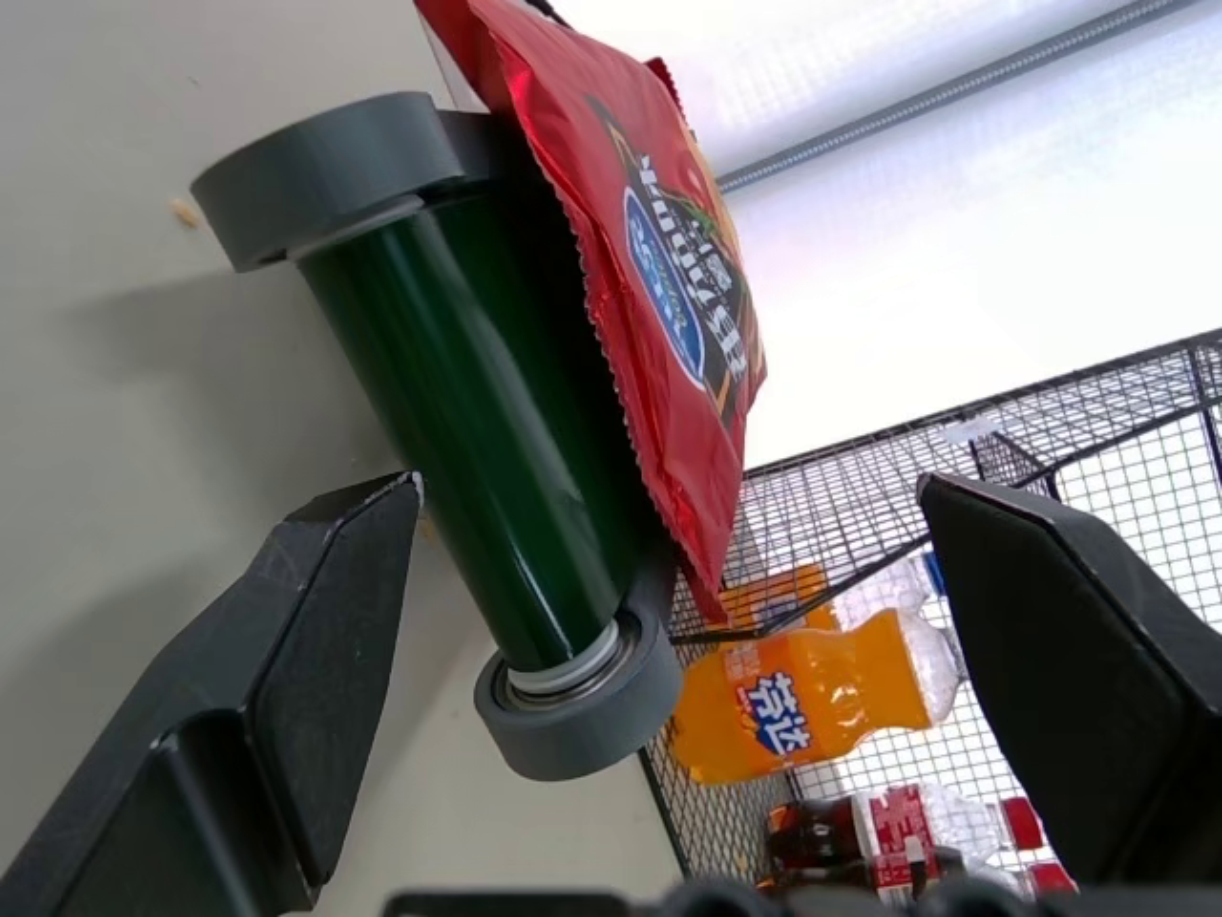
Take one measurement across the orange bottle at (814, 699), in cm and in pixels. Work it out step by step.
Actual span ≈ 5.9 cm
Endpoints: (799, 631), (827, 759)
Span in the image = √((827 - 799)² + (759 - 631)²) = 131 px
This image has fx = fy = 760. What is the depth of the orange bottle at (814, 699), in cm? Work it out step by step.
Depth = focal length · actual span / span in the image = 760 · 5.9 / 131 = 34.2 cm
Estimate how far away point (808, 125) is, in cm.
76.9
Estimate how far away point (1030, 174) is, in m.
0.753
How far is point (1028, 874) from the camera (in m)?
0.428
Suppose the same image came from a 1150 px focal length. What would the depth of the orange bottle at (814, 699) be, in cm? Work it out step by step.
Depth = focal length · actual span / span in the image = 1150 · 5.9 / 131 = 51.8 cm
